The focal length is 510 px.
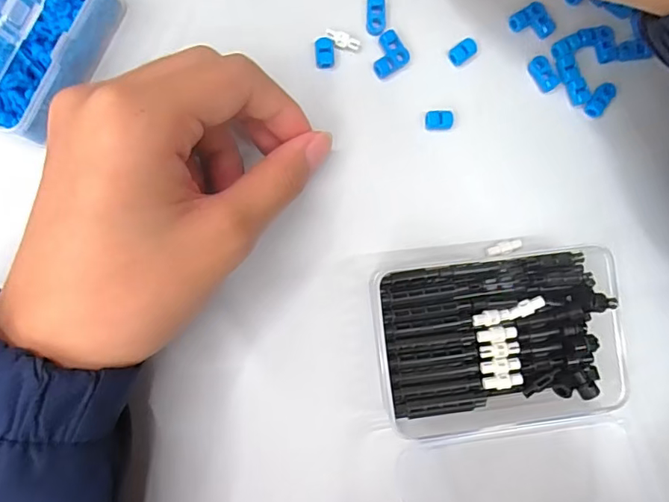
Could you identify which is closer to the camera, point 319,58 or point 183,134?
point 183,134

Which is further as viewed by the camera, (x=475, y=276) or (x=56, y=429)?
(x=475, y=276)

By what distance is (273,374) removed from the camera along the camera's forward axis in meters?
0.212

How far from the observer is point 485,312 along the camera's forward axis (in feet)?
0.668

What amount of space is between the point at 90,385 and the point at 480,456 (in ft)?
0.518

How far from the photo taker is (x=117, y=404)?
0.158 metres

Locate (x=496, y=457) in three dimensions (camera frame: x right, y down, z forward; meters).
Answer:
(0.069, 0.089, 0.217)

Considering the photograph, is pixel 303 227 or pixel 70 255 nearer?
pixel 70 255

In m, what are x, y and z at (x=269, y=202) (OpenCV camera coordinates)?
(-0.023, -0.017, 0.176)

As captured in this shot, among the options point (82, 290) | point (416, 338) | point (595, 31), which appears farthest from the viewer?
point (595, 31)

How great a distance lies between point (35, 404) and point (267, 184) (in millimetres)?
96

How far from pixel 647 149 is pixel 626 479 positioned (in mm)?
145

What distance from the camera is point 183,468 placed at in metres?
0.207

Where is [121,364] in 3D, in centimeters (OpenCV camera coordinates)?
(-6.6, 3.5, 15.6)

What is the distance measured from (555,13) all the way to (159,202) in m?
0.192

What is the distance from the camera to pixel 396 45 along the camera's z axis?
218 millimetres

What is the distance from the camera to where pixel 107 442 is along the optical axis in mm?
158

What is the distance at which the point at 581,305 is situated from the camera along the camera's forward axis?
0.202 metres

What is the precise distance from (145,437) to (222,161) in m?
0.116

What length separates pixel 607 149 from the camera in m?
0.227

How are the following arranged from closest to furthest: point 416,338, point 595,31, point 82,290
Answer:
point 82,290
point 416,338
point 595,31

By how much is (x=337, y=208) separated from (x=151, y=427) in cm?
11.9

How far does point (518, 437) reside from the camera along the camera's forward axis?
216 millimetres
